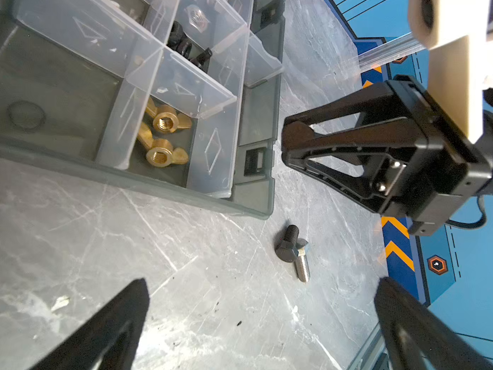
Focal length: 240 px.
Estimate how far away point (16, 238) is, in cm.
12.4
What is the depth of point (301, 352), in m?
0.296
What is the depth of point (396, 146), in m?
0.142
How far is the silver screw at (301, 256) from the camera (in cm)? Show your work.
Physical span ≈ 5.6 cm
Opposite edges: (300, 238), (303, 281)
Span in the image = √((303 − 300)² + (281 − 238)²) = 43 px
Distance = focal length × physical span / span in the image = 240 × 5.6 / 43 = 31.3 cm
